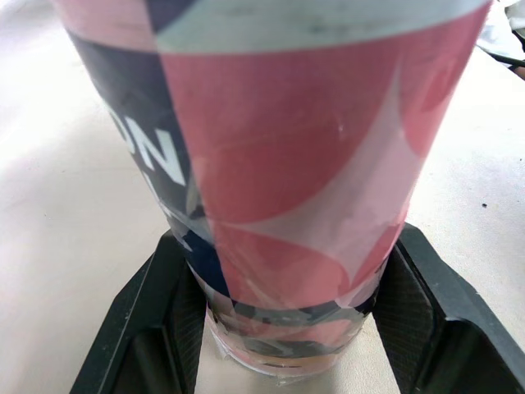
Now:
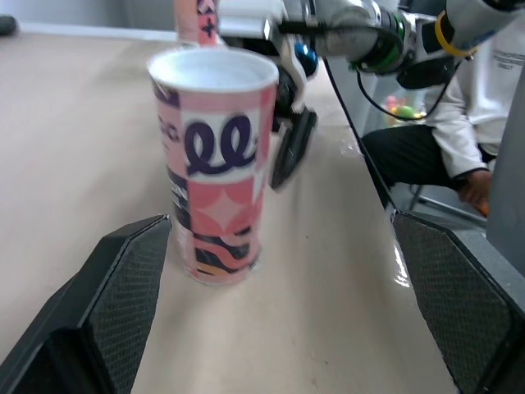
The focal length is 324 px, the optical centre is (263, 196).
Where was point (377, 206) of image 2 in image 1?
out of view
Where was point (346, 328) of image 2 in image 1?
out of view
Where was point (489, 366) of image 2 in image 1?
on the gripper
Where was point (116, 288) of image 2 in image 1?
on the gripper
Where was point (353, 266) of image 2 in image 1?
out of view
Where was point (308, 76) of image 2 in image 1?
out of view
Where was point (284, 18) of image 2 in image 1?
out of view
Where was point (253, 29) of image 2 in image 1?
out of view
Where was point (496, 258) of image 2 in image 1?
on the gripper
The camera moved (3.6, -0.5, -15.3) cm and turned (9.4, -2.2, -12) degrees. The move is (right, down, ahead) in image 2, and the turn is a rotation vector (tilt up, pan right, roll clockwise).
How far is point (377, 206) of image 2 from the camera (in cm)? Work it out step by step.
Match in image 1: out of view, so can't triangulate
Depth ≈ 30.2 cm
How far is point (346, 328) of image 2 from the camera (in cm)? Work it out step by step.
Match in image 1: out of view, so can't triangulate
Depth ≈ 20.2 cm
